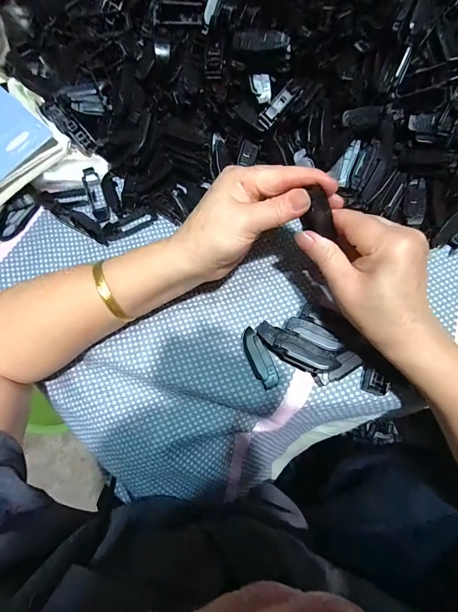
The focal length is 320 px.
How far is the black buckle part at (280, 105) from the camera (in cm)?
30.2
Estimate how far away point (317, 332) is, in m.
0.28
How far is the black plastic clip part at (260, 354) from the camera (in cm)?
28.0
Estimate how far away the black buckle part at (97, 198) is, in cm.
34.7
